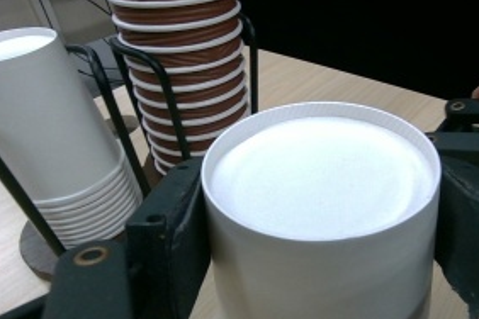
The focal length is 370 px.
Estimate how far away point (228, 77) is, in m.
0.264
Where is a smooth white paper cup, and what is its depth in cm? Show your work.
Location: (321, 170)
Opposite edges: (211, 229), (433, 229)
Size in the image = 433 − 211 = 222 px
Actual size ≈ 4.9 cm
Depth = focal length × actual size / size in the image = 370 × 4.9 / 222 = 8.2 cm
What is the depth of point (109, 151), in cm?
24.5
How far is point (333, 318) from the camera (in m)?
0.077
